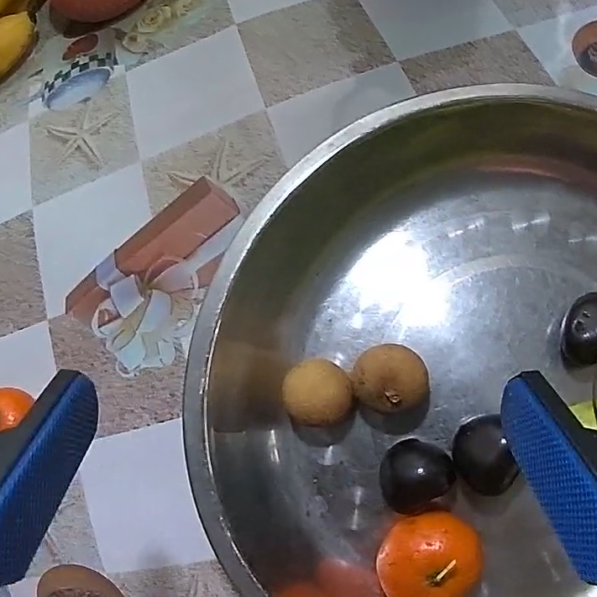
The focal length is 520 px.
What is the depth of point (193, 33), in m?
0.266
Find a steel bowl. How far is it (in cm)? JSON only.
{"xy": [449, 225], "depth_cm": 20.2}
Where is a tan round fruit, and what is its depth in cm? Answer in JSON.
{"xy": [389, 376], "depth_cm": 16.6}
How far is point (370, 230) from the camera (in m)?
0.204
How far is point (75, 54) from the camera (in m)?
0.283
